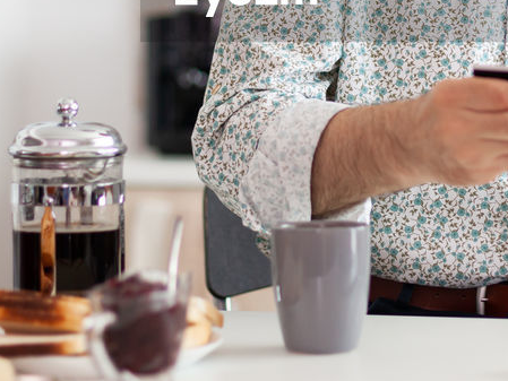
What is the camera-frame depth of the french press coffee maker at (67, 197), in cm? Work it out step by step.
Opposite edges: (67, 99), (67, 293)
Real span parallel to the image plane ≈ 16.9 cm
Span in pixels = 293 − 99 = 194 px
Focal length ≈ 1430 px
Depth = focal length × real span ÷ span in pixels = 1430 × 16.9 ÷ 194 = 124.6 cm
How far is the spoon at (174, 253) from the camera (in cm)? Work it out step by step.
Opposite edges: (179, 215), (170, 289)
Real span parallel to the image plane ≈ 5.0 cm
Span in pixels = √((179 − 170)² + (289 − 215)²) = 75 px
Depth = focal length × real span ÷ span in pixels = 1430 × 5.0 ÷ 75 = 95.3 cm
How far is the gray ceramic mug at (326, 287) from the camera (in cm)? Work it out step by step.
Opposite edges: (320, 220), (320, 354)
Real span parallel to the image plane ≈ 10.3 cm
Span in pixels = 354 − 220 = 134 px
Depth = focal length × real span ÷ span in pixels = 1430 × 10.3 ÷ 134 = 109.9 cm
